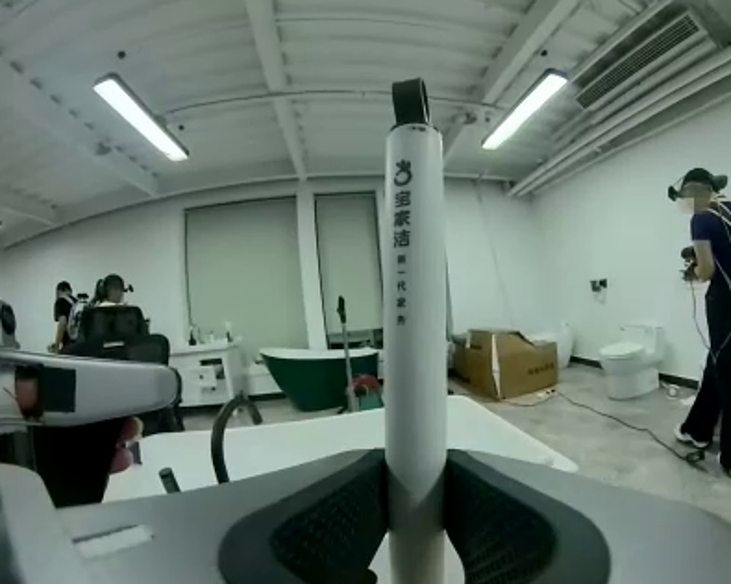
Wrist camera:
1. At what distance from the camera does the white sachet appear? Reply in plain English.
No white sachet in view, so I can't say.
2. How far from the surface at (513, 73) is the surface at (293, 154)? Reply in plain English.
Estimated: 2.14 m.
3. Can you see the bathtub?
yes
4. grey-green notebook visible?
no
